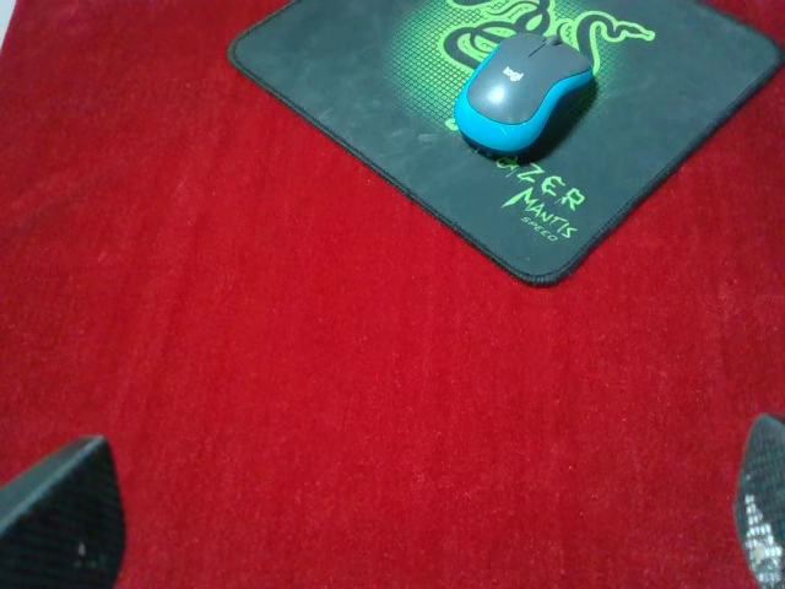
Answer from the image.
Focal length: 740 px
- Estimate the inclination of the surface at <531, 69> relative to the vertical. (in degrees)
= 77
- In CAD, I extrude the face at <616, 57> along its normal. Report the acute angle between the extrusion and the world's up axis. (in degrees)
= 1
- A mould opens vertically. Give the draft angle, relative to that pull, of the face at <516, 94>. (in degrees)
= 68
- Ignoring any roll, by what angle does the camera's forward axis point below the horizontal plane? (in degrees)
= 59
